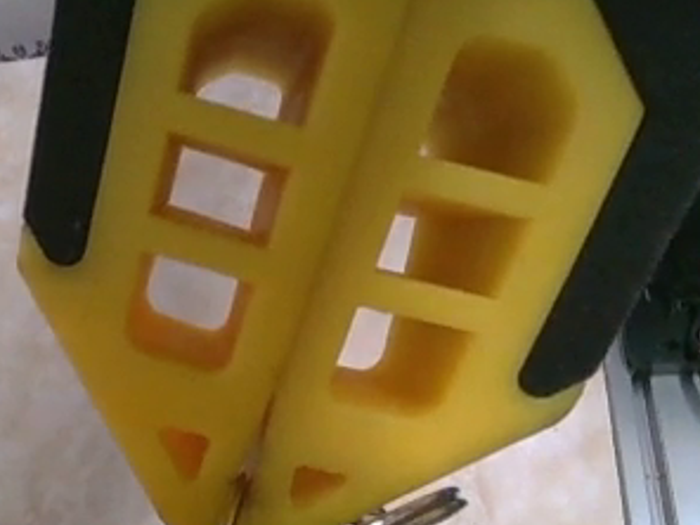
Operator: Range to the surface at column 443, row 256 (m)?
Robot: 0.093 m
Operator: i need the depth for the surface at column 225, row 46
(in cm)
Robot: 8.3 cm
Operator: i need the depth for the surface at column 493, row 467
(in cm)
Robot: 44.6 cm
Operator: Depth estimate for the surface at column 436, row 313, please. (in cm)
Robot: 8.4 cm
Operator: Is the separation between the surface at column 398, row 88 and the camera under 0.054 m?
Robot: No
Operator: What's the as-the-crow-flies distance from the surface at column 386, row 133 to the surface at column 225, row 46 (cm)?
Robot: 1.7 cm
